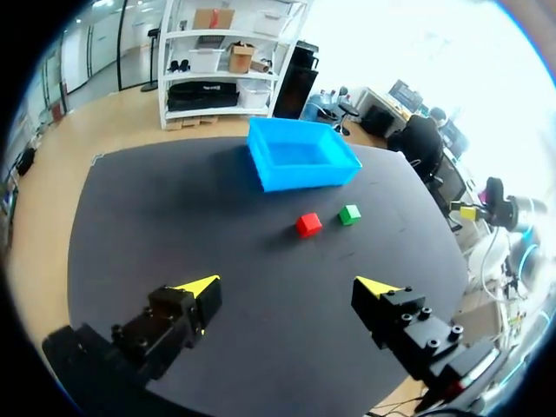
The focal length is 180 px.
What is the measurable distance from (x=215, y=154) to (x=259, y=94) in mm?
1518

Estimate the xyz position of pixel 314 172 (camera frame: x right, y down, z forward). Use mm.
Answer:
(56, -78, 348)

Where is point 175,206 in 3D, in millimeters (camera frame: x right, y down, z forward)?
(-193, -11, 279)

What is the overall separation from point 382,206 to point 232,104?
171.4 cm

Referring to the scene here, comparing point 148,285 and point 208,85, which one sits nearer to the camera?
point 148,285

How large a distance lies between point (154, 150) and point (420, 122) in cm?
213.9

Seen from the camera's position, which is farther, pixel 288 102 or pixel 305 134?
pixel 288 102

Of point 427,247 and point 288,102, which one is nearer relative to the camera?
point 427,247

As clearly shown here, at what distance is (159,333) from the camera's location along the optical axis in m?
0.043

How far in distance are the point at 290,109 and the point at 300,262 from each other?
2.053m

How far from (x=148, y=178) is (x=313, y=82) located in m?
1.988

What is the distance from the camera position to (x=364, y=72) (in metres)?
1.843

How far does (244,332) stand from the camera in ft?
0.685

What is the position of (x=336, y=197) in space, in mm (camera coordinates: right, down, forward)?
(114, -34, 404)

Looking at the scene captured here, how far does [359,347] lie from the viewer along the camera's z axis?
230 mm

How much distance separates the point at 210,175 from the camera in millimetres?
336

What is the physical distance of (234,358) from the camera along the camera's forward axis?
182 millimetres

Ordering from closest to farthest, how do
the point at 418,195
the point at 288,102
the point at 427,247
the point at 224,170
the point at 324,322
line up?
the point at 324,322 → the point at 224,170 → the point at 427,247 → the point at 418,195 → the point at 288,102

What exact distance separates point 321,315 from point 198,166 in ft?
1.188

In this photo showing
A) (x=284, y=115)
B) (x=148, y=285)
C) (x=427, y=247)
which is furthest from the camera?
(x=284, y=115)

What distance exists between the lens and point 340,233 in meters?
0.350

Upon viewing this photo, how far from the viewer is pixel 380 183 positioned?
0.505 m

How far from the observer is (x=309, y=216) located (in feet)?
1.027
